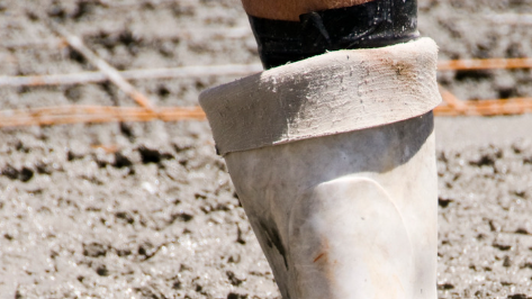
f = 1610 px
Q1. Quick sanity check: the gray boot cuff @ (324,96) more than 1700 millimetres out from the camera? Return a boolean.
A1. false

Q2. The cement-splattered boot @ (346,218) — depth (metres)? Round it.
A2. approx. 1.06 metres

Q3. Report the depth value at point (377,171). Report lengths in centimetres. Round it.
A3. approx. 107 centimetres

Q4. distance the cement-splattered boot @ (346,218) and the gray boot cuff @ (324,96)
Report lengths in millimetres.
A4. approx. 81 millimetres

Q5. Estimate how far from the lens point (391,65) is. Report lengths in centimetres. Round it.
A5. approx. 106 centimetres

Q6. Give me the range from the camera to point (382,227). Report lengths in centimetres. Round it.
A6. approx. 107 centimetres

